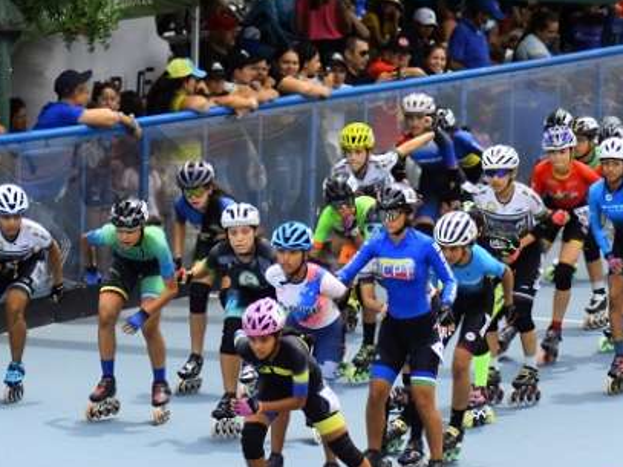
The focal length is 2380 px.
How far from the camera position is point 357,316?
71.9ft

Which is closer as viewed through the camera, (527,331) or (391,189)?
(391,189)

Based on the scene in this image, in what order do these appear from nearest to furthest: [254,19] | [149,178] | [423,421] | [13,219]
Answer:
[423,421] → [13,219] → [149,178] → [254,19]

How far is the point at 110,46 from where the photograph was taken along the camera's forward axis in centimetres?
2609

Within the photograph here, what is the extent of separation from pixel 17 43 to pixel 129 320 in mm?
7580

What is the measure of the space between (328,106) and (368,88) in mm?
526

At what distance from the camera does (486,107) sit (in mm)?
26054

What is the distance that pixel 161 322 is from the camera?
73.4ft

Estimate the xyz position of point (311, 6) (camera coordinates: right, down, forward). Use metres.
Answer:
(0.00, -2.56, 26.93)

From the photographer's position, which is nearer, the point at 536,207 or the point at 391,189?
the point at 391,189

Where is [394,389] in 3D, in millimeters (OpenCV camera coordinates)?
(616, 1164, 17726)

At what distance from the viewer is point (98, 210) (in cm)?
2246

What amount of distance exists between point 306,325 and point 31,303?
6021mm

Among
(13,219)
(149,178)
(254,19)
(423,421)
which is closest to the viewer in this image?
(423,421)

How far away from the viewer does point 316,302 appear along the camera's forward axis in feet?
53.5

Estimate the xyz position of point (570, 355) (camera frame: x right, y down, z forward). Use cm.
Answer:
(229, 108, 2104)

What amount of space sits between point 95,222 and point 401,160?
2.98 metres

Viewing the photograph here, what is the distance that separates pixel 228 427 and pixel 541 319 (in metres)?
5.77

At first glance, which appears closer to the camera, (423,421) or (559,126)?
(423,421)

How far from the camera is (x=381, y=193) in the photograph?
1610 cm

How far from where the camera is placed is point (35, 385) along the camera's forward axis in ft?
64.2

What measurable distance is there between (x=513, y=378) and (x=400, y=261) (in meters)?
4.03

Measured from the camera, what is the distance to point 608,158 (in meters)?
19.4
